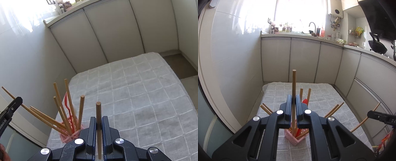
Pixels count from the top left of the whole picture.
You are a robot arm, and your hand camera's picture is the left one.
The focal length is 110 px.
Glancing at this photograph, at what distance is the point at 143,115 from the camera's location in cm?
34.0

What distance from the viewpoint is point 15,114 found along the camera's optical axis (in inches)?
14.83

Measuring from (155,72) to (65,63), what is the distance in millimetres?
882

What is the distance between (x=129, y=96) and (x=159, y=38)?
0.867 metres

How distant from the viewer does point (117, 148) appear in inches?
2.27

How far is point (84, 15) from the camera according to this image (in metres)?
0.865

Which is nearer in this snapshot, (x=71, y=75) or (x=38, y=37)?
(x=38, y=37)

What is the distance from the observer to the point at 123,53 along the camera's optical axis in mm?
1075

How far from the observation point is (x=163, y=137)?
0.252 meters

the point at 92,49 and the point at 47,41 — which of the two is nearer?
the point at 47,41

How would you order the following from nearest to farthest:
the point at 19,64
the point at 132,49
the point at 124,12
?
the point at 19,64 < the point at 124,12 < the point at 132,49

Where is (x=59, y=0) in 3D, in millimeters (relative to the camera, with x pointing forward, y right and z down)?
(1123, -527, -1094)

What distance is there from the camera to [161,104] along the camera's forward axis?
339mm

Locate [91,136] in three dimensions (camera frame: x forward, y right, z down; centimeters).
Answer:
(6.9, -0.5, 3.9)

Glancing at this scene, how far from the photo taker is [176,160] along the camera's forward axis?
17.8 centimetres

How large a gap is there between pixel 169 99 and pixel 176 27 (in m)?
0.970

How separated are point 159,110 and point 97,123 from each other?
31.8cm

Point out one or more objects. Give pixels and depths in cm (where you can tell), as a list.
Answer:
- red plastic utensil (65, 100)
- white grid (150, 93): 39.8 cm
- pink perforated plastic holder (71, 137)
